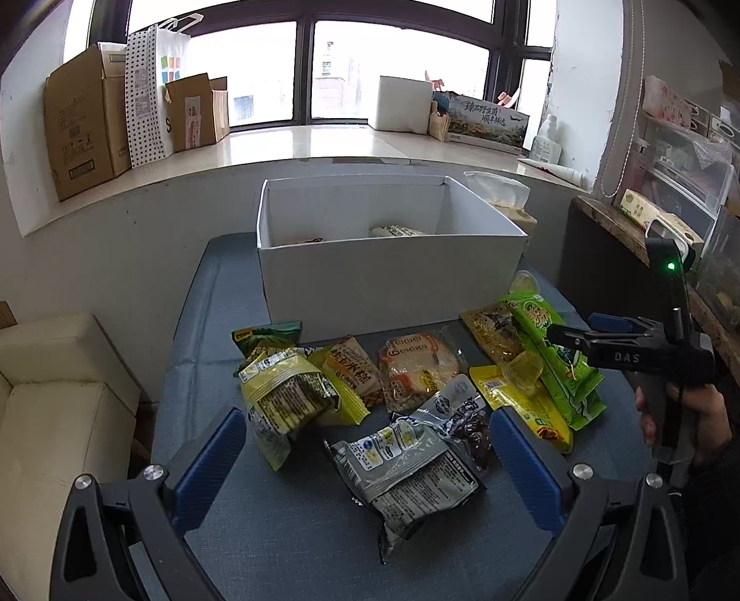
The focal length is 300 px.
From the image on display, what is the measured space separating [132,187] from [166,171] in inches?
3.18

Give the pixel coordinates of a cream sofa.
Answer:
[47, 423]

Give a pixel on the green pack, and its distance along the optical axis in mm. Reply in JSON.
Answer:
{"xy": [554, 355], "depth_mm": 256}

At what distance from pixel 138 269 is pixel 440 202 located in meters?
0.606

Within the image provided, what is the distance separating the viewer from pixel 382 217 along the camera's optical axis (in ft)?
1.514

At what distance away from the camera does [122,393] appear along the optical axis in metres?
0.582

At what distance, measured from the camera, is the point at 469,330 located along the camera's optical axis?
346mm

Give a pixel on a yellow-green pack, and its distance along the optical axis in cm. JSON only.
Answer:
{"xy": [284, 399], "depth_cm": 19.8}

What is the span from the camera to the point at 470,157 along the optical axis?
60.0 centimetres

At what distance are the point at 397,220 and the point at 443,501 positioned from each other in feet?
1.341

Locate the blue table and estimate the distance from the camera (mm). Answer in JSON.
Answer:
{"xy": [289, 543], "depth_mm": 158}

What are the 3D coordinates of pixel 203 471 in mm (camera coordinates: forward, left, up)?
(68, 51, -50)

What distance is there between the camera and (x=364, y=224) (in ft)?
1.516

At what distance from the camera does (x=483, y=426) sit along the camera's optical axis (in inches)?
9.12

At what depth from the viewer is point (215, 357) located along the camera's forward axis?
0.286 metres

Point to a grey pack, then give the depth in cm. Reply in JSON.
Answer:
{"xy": [404, 476], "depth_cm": 17.2}

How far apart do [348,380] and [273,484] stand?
0.115 meters

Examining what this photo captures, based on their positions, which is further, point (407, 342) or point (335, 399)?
point (407, 342)

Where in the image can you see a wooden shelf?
[631, 230]

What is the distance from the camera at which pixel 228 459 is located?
0.278 ft

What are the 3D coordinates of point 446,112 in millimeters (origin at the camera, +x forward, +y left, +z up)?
(709, -218, 547)

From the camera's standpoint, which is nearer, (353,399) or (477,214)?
(353,399)

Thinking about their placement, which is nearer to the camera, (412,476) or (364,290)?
(412,476)
